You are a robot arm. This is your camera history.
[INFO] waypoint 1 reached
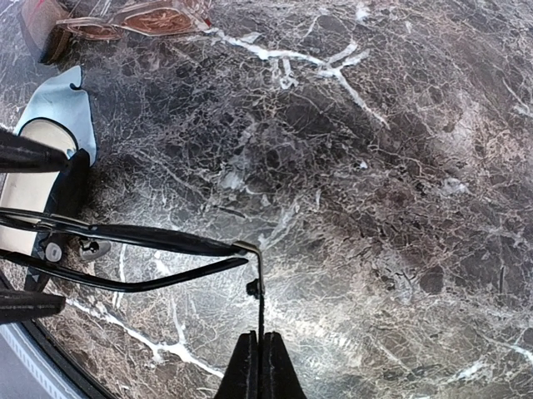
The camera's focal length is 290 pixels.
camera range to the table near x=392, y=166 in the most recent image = 146 mm.
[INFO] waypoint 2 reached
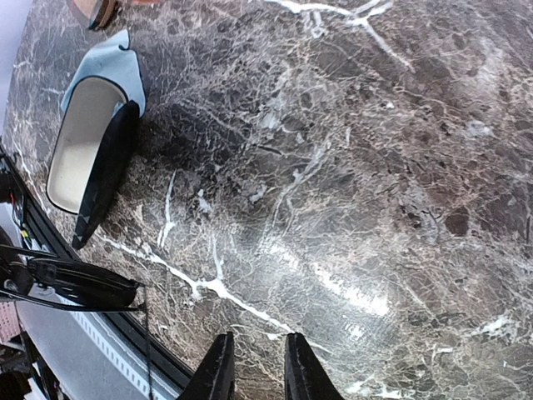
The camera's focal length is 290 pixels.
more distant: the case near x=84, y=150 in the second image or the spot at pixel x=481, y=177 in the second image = The case near x=84, y=150 in the second image.
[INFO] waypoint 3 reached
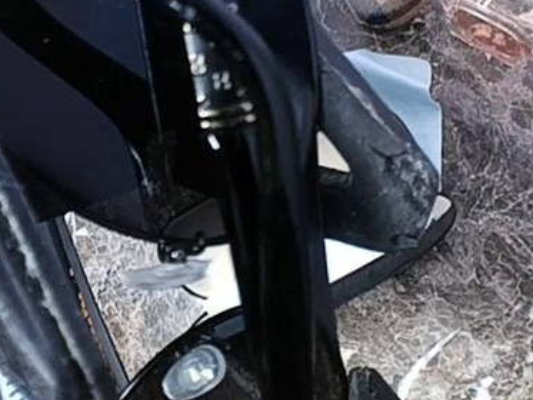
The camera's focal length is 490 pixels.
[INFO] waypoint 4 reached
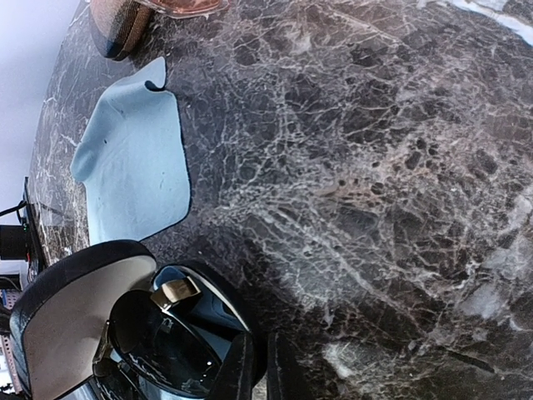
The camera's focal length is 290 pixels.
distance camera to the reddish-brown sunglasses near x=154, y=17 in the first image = 191 mm.
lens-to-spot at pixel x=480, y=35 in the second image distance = 115 mm.
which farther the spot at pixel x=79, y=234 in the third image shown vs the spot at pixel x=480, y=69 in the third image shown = The spot at pixel x=79, y=234 in the third image shown.
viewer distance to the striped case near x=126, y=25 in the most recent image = 154 mm.
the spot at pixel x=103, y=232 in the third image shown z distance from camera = 372 mm.
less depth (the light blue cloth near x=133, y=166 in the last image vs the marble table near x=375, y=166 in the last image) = The marble table.
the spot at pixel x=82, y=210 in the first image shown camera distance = 213 mm.
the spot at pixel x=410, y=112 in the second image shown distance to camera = 143 mm.
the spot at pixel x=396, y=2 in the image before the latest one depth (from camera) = 297 mm.
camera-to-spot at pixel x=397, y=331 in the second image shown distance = 160 mm.
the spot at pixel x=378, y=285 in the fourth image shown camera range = 80 mm.
